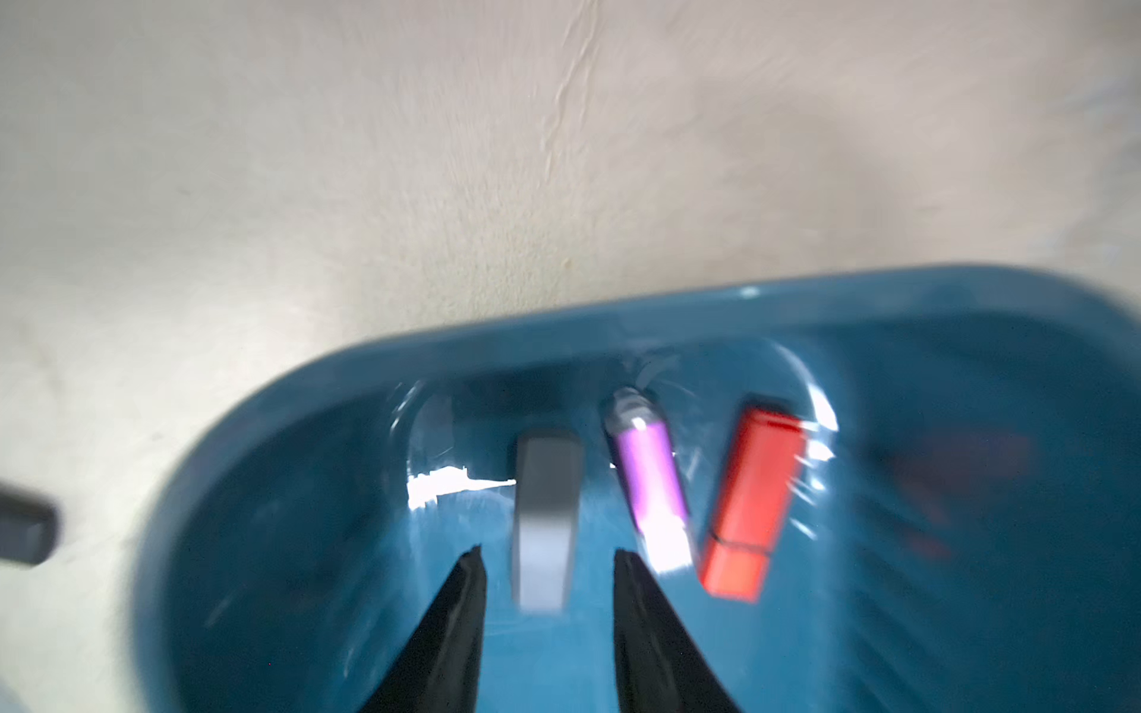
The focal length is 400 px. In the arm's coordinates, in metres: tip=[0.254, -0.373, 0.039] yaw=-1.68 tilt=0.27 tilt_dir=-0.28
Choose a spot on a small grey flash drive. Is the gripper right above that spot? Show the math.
Small grey flash drive: at (548, 458)
Where the gripper would land: (557, 539)
Offset right in the image ≈ -0.001 m
Offset up in the image ≈ 0.020 m
Image right, in the arm's axes = (cos(yaw), sin(yaw)) = (cos(-1.68), sin(-1.68)) = (-0.109, -0.994)
Image up, in the arm's axes = (-sin(yaw), cos(yaw)) = (0.994, -0.109)
Move = offset right · image right + offset up · image up = -0.001 · (-0.109, -0.994) + 0.020 · (0.994, -0.109) = (0.020, -0.001) m
New position = tip + move = (0.254, -0.373) + (0.020, -0.001) = (0.274, -0.374) m
Distance to move = √(0.020² + (-0.001)²) = 0.02002 m
Lined up (within 0.02 m)? 0.02002 ≥ 0.02, so no
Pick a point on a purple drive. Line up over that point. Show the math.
Purple drive: at (636, 424)
Where the gripper would land: (557, 539)
Offset right in the image ≈ 0.022 m
Offset up in the image ≈ 0.029 m
Image right, in the arm's axes = (cos(yaw), sin(yaw)) = (cos(-1.68), sin(-1.68)) = (-0.109, -0.994)
Image up, in the arm's axes = (-sin(yaw), cos(yaw)) = (0.994, -0.109)
Move = offset right · image right + offset up · image up = 0.022 · (-0.109, -0.994) + 0.029 · (0.994, -0.109) = (0.026, -0.025) m
New position = tip + move = (0.254, -0.373) + (0.026, -0.025) = (0.280, -0.398) m
Distance to move = √(0.026² + (-0.025)²) = 0.036 m
Lined up before moving (within 0.02 m)? 0.036 ≥ 0.02, so no
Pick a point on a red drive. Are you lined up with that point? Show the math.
Red drive: at (755, 501)
Where the gripper would land: (557, 539)
Offset right in the image ≈ 0.057 m
Offset up in the image ≈ 0.006 m
Image right, in the arm's axes = (cos(yaw), sin(yaw)) = (cos(-1.68), sin(-1.68)) = (-0.109, -0.994)
Image up, in the arm's axes = (-sin(yaw), cos(yaw)) = (0.994, -0.109)
Move = offset right · image right + offset up · image up = 0.057 · (-0.109, -0.994) + 0.006 · (0.994, -0.109) = (0.000, -0.057) m
New position = tip + move = (0.254, -0.373) + (0.000, -0.057) = (0.254, -0.430) m
Distance to move = √(0.000² + (-0.057)²) = 0.057 m
Lined up (within 0.02 m)? 0.057 ≥ 0.02, so no
